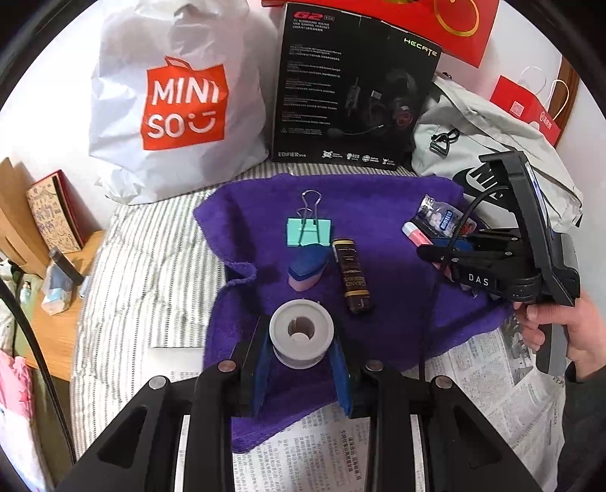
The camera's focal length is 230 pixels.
Input: Can you see whether the Miniso bag at pixel (178, 102) or the white tape roll at pixel (301, 331) is farther from the camera?
Output: Between the Miniso bag at pixel (178, 102) and the white tape roll at pixel (301, 331), the object deeper in the scene is the Miniso bag.
Input: How far does the camera sit from the point at (365, 363)?
Output: From where the picture was taken, the point at (365, 363) is about 79 millimetres away.
Input: How far is the purple towel at pixel (383, 212) from where the picture was taken?
Output: The range from the camera to the purple towel at pixel (383, 212) is 273 millimetres.
Input: Need depth of the point at (231, 309) from the camera.
Output: In this image, the depth of the point at (231, 309) is roughly 150 millimetres.
Input: Given the black headset box at pixel (352, 87) and the point at (224, 241), return the one farther from the camera.
Output: Of the black headset box at pixel (352, 87) and the point at (224, 241), the more remote from the camera is the black headset box at pixel (352, 87).
